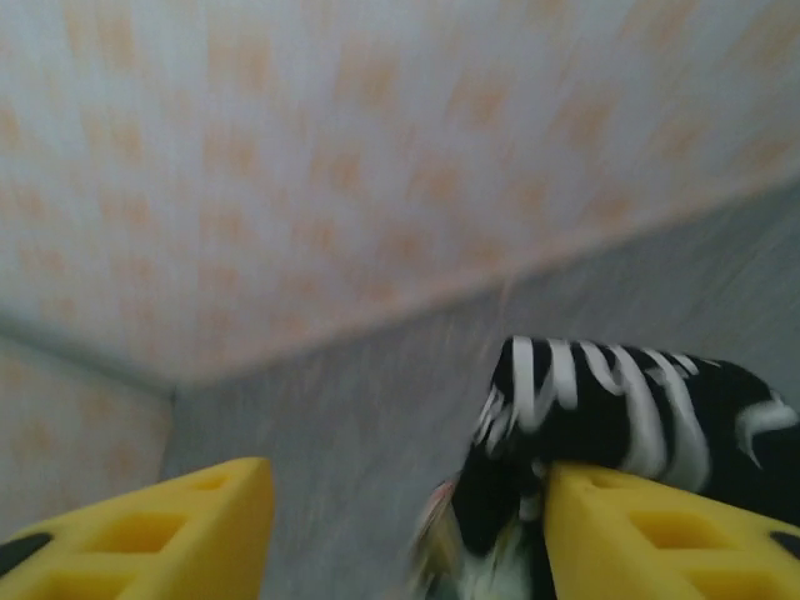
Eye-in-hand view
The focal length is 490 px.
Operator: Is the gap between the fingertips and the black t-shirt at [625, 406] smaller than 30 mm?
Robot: No.
